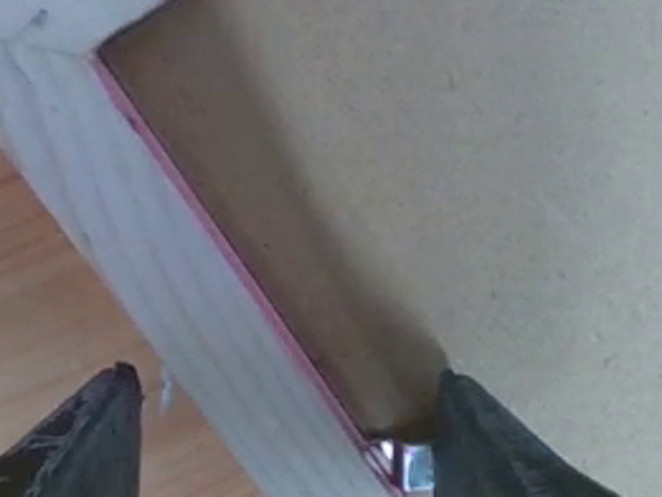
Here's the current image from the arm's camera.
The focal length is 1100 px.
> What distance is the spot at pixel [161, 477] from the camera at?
16 cm.
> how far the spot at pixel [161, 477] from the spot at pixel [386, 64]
7 cm.
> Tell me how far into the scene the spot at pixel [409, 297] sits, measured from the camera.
16 cm.
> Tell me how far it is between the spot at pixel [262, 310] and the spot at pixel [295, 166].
2 cm.
